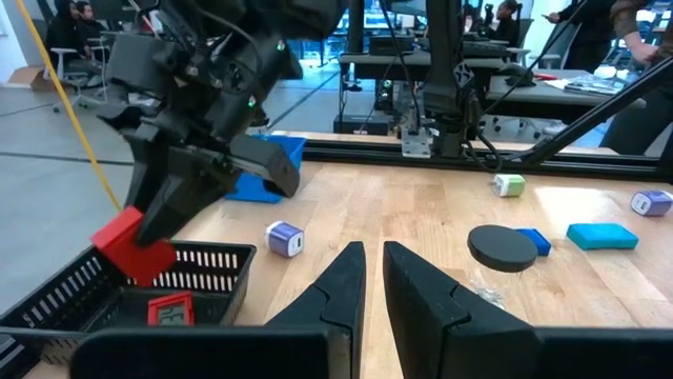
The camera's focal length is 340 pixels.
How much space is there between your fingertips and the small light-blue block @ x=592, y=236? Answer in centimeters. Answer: 40.3 cm
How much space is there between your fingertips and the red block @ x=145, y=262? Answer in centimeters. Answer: 22.1 cm
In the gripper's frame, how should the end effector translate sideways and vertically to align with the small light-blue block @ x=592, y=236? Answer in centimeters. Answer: 28.4 cm right; 12.6 cm down
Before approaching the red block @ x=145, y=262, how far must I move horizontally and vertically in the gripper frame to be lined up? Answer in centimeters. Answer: 15.9 cm left; 8.3 cm down
